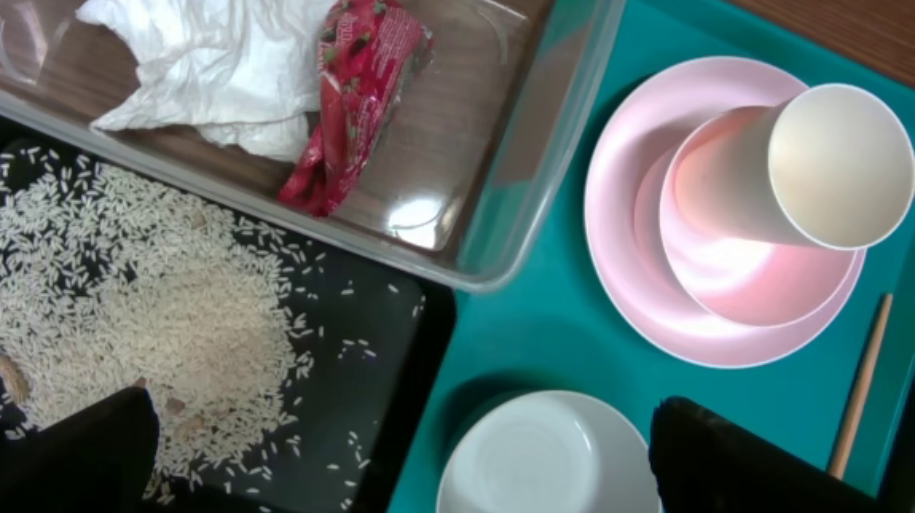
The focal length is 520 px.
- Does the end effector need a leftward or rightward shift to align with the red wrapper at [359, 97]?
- Left, I think.
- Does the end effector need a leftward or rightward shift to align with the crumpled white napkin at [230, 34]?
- Left, I think.
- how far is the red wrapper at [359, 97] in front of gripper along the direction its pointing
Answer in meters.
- Estimated 0.180m.
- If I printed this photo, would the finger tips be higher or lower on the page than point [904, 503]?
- In the photo, the finger tips appear higher than point [904, 503].
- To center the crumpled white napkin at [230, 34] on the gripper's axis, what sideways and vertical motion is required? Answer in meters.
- Go 0.089m left and 0.048m up.
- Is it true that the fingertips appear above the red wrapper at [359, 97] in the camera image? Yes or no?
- No.
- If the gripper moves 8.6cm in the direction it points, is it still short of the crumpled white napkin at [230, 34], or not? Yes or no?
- yes
